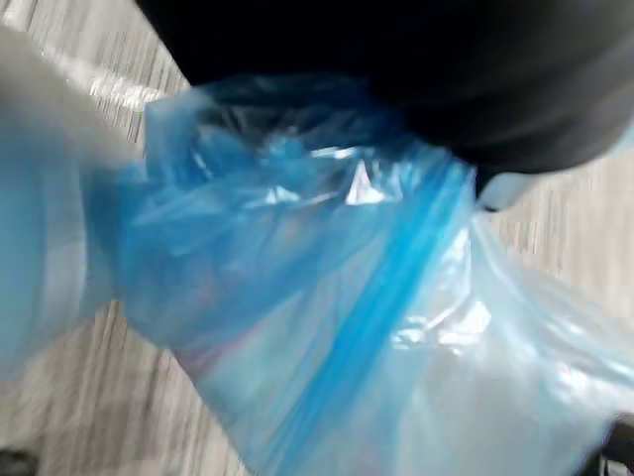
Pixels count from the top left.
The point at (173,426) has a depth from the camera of 482 millimeters.
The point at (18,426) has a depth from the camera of 380 millimeters.
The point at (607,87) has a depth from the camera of 118 millimeters.
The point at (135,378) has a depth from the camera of 455 millimeters.
